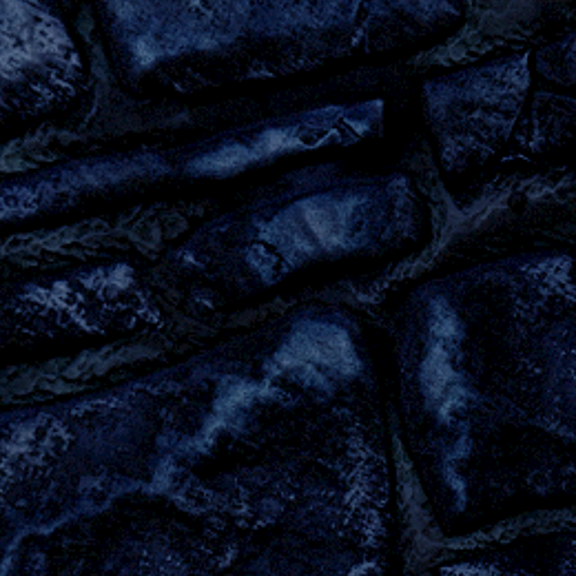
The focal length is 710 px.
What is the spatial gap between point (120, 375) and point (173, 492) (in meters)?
0.26

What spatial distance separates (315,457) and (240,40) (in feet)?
2.87

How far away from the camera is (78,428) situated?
1.53 meters

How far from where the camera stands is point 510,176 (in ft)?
4.80

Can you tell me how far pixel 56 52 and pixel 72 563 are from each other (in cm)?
100

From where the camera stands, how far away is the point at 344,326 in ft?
5.01

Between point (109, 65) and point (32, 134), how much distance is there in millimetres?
197

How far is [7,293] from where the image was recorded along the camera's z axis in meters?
1.52

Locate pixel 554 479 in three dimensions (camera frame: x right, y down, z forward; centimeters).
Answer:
(60, 44, 150)

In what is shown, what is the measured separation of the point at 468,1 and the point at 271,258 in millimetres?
672

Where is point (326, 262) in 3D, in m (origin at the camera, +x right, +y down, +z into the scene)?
(0.09, -0.05, 1.52)

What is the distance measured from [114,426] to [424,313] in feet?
2.21

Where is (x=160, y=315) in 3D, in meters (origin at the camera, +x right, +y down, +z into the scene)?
(-0.24, 0.06, 1.52)

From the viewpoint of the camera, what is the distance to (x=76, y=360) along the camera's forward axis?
1.52 m

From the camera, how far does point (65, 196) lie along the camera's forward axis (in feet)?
4.98

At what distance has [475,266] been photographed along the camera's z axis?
4.96ft

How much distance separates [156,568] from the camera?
1.53m

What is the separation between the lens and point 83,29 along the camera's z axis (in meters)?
1.51
